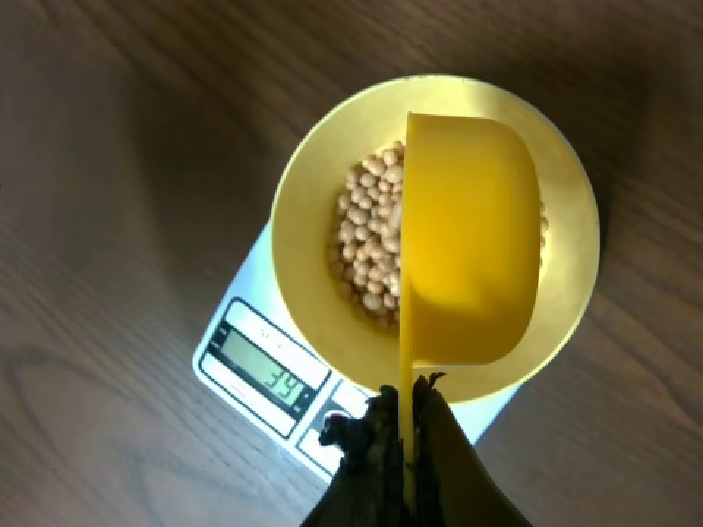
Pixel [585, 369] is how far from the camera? 23.3 cm, roughly.
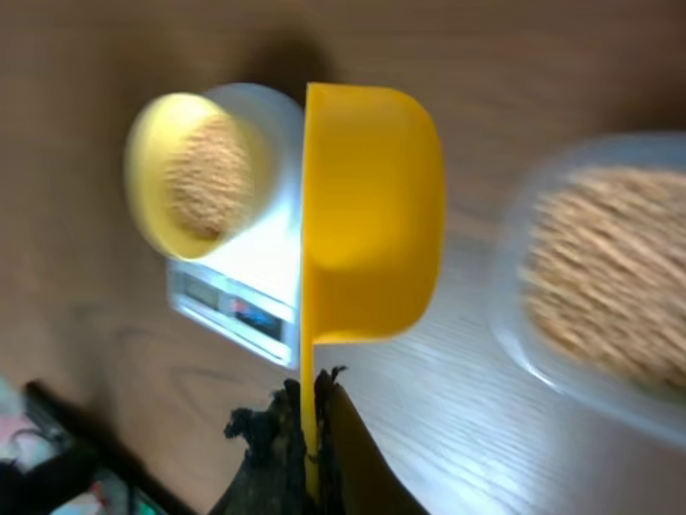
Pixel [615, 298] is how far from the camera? 22.6 cm, roughly.
